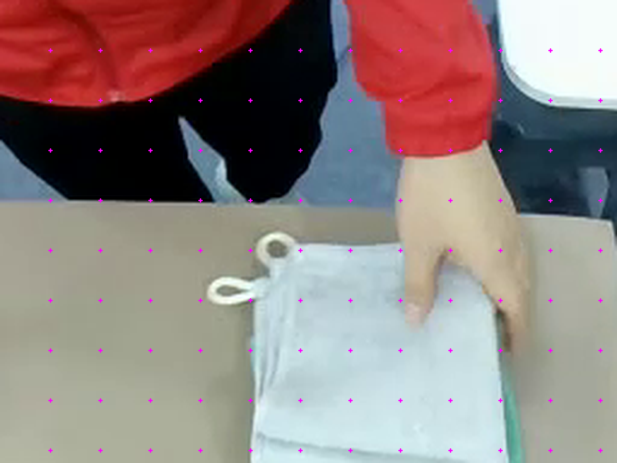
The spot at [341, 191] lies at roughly 176.6 centimetres from the camera.
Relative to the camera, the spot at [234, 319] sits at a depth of 66.5 centimetres.
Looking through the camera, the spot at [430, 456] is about 53.4 centimetres away.
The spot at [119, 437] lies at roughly 62.0 centimetres from the camera.
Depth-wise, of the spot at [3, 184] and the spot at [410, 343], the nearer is the spot at [410, 343].
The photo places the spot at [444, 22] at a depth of 51.0 centimetres.
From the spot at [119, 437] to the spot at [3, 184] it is 131.2 centimetres.
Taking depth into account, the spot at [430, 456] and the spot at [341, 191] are 125.2 centimetres apart.
